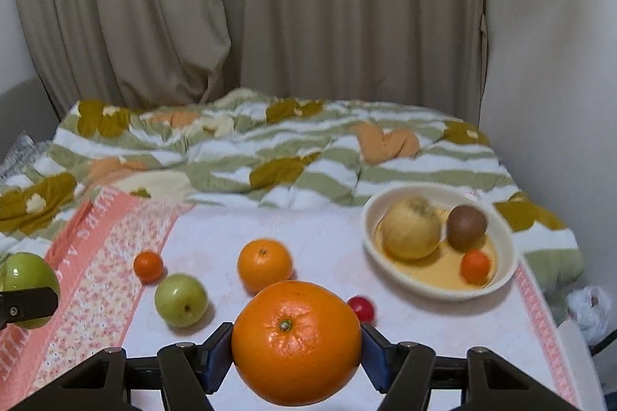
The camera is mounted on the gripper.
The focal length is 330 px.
The bowl seen at (444,196) and the large orange seen at (295,338) sit about 38.9 cm from each other.
The large orange seen at (295,338) has a width of 4.9 cm.
From where the picture was taken, the bowl is about 42.2 cm away.
Between the large orange seen at (295,338) and the striped quilt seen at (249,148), the one more in the foreground is the large orange.
